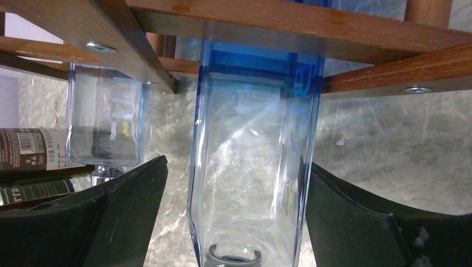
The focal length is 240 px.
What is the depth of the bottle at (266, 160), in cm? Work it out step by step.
Physical size ≈ 6.0 cm
Endpoints: (192, 152), (310, 165)
Size in the image = √((310 − 192)² + (165 − 152)²) = 119 px
Depth = focal length × physical size ÷ size in the image = 240 × 6.0 ÷ 119 = 12.1 cm
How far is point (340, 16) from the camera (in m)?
0.070
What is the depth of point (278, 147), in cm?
12.3
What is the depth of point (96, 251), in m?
0.078
